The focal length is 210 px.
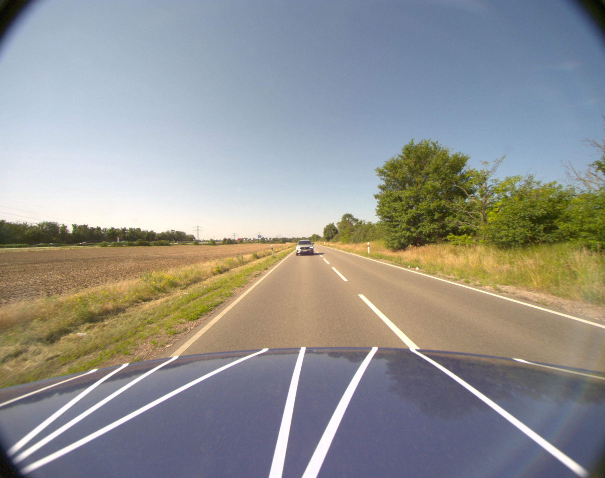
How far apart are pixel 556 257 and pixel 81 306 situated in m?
15.1

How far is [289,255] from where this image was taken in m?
24.5

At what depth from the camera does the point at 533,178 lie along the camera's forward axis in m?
9.19

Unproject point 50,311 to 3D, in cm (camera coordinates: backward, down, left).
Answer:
(-489, 162, 582)

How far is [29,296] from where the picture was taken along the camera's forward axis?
780cm

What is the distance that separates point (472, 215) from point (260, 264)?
49.1ft

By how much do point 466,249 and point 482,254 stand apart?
6.76 feet

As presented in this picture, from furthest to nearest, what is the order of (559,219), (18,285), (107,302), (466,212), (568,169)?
(466,212), (18,285), (559,219), (568,169), (107,302)

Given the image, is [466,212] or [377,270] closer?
[377,270]

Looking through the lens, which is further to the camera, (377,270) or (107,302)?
(377,270)

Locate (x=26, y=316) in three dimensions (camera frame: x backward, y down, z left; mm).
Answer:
(-4308, 1512, 5621)

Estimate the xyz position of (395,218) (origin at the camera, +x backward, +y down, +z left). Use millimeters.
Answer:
(-16754, -1809, -7256)

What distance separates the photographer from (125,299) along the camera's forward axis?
5857 mm

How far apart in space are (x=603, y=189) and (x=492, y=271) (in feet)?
15.2

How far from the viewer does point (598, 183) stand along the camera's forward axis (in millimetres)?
6835

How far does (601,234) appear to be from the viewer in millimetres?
6404

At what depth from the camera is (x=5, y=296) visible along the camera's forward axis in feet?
25.2

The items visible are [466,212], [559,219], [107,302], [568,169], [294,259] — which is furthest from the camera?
[294,259]

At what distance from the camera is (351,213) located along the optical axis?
45.3 metres

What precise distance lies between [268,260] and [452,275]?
1325 centimetres

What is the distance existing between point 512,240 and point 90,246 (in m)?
108

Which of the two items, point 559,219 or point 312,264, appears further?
point 312,264

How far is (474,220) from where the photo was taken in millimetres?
14613
